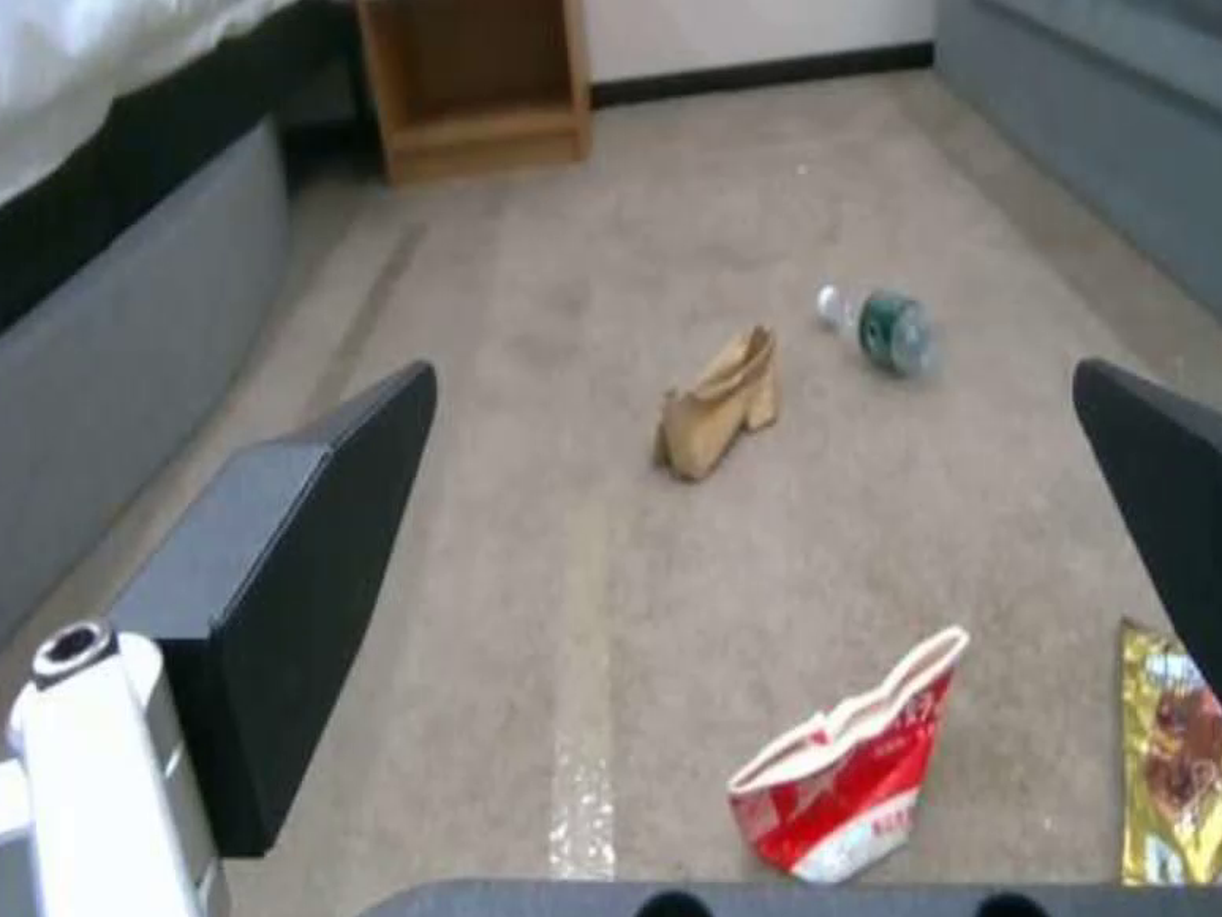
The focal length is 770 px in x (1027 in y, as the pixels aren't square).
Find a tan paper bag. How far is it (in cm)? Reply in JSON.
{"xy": [718, 402], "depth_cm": 79.5}
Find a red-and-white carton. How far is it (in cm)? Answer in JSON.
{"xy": [848, 780], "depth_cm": 46.0}
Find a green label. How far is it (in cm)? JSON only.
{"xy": [884, 328], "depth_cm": 84.3}
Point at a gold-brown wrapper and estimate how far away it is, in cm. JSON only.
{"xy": [1183, 783], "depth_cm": 47.2}
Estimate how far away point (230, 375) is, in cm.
98.6
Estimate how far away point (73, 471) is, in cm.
74.1
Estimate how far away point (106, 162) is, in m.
0.824
